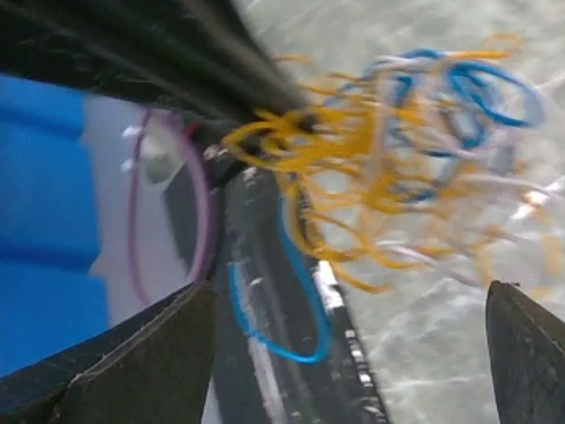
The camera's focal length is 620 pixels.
delta depth the point at 15,84 vs the point at 306,62? Roughly is fine. Answer: 22 centimeters
the depth at the point at 527,382? Roughly is fine. Answer: 10 centimeters
Say which is more distant from the camera: the point at 556,30 or the point at 250,15. Answer: the point at 250,15
What's the depth of the point at 98,250 in this frame? Roughly is fine. Answer: 57 centimeters
What's the camera's distance to the point at 119,35? Roughly is fine. Answer: 14 centimeters
how far apart the point at 556,30 and the point at 250,15
Roughly is fine. Answer: 26 centimeters
